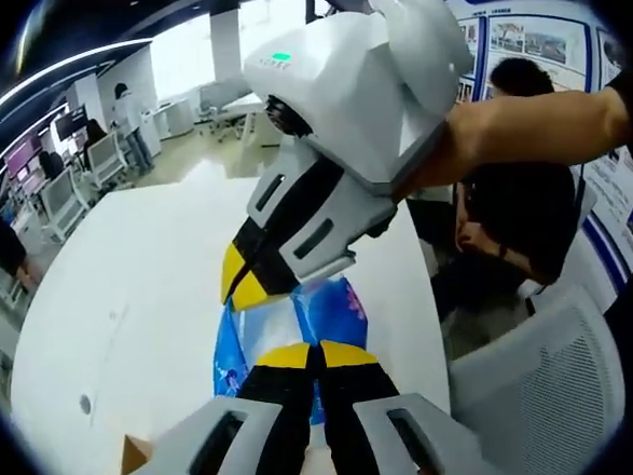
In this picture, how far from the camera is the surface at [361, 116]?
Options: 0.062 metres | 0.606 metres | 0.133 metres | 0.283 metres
0.062 metres
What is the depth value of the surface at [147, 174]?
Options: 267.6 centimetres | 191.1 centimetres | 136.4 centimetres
267.6 centimetres
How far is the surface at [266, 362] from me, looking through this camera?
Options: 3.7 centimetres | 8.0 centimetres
8.0 centimetres
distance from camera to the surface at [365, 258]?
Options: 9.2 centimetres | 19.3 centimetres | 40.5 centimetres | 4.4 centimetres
40.5 centimetres
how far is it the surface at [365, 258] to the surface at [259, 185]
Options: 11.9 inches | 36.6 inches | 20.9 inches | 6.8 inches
11.9 inches
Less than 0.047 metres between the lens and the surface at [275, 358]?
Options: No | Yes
No
